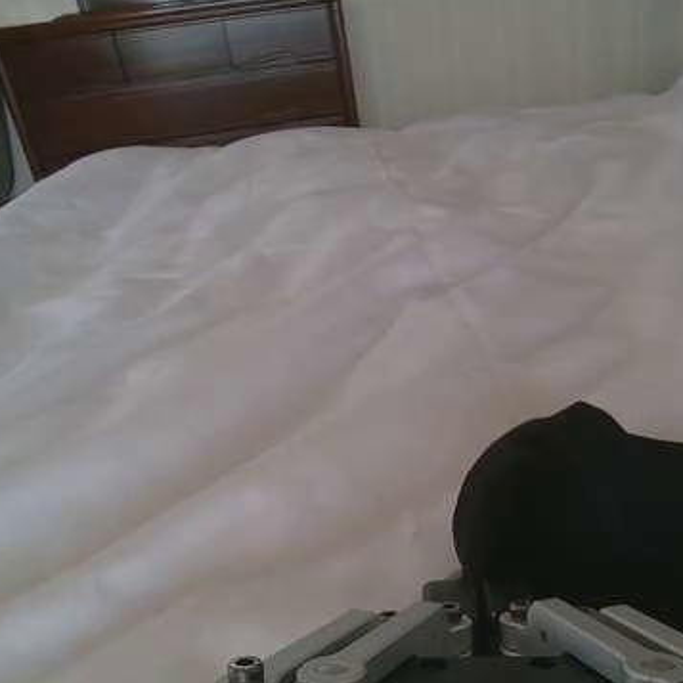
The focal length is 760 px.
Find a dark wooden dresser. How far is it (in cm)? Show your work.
Location: (222, 69)
Endpoints: (9, 104), (347, 48)
Span in the image = √((347 − 9)² + (104 − 48)²) = 343 px
Physical span ≈ 113.0 cm
Distance = focal length × physical span / span in the image = 760 × 113.0 / 343 = 250.4 cm
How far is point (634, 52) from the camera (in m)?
3.189
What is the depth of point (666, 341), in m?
0.406
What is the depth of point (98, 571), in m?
0.273
